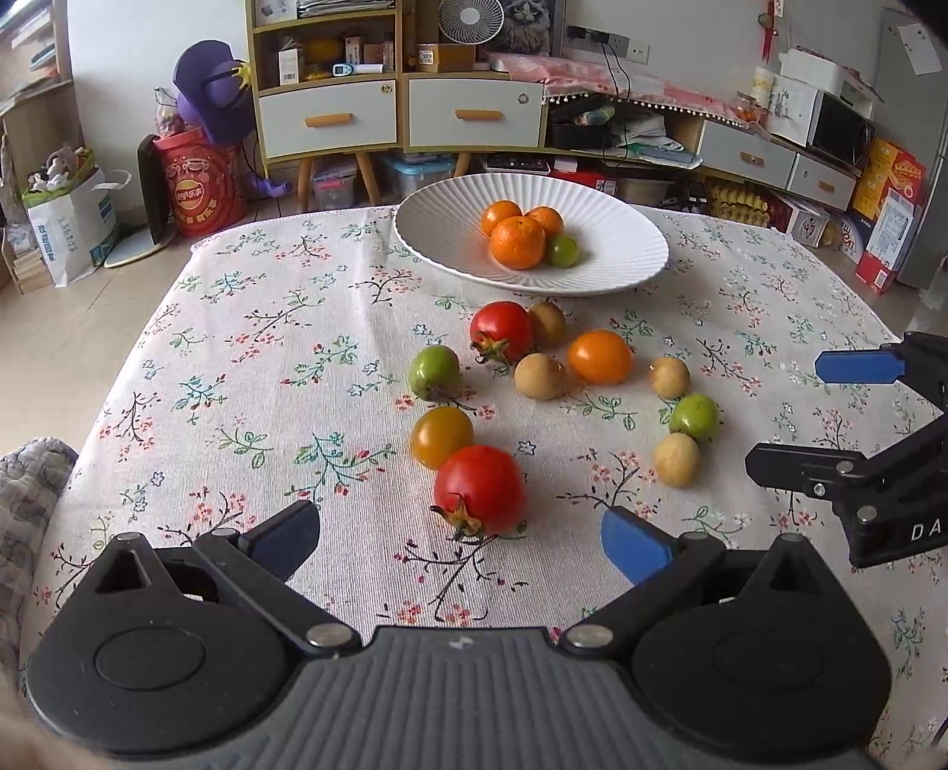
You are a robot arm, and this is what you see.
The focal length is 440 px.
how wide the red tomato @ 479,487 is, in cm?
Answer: 3.8 centimetres
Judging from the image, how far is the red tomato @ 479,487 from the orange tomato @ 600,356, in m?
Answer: 0.116 metres
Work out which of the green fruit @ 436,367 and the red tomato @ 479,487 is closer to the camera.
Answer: the red tomato
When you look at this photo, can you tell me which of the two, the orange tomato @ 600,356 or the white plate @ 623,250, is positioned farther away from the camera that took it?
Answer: the white plate
